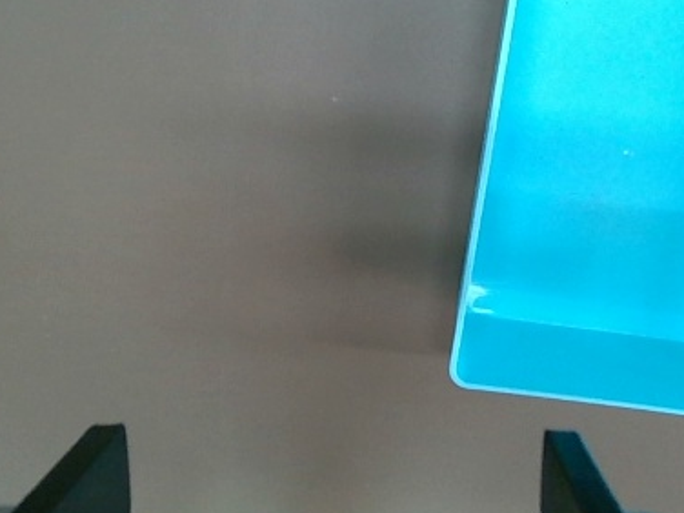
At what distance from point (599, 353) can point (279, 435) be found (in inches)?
11.44

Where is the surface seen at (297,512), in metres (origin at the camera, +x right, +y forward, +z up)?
(-0.040, 0.683, -0.237)

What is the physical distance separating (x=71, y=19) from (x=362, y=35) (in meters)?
0.23

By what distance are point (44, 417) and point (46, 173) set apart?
0.23 m

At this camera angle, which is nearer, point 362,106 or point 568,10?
point 568,10

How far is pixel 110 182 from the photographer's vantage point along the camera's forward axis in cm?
58.4

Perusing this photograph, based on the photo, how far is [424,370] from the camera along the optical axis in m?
0.61

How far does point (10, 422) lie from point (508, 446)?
45.6 centimetres

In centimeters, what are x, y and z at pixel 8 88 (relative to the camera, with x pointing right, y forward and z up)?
(-26.5, 56.5, 13.4)

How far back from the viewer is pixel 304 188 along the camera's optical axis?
0.57 metres

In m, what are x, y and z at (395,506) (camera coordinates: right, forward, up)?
(0.051, 0.668, -0.229)

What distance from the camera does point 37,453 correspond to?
692mm

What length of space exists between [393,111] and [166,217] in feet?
0.68

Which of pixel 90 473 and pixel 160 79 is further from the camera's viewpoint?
pixel 160 79

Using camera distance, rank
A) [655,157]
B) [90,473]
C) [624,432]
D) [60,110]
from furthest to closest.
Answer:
[624,432]
[60,110]
[655,157]
[90,473]

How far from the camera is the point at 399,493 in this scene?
2.175 ft

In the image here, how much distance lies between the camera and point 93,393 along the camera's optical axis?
0.66m

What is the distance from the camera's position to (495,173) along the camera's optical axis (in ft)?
1.78

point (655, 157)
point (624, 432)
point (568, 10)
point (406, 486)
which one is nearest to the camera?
point (568, 10)

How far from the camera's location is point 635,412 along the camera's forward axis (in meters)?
0.60

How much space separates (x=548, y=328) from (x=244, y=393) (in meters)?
0.27

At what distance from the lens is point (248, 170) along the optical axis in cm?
56.6

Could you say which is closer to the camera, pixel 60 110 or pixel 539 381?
pixel 539 381
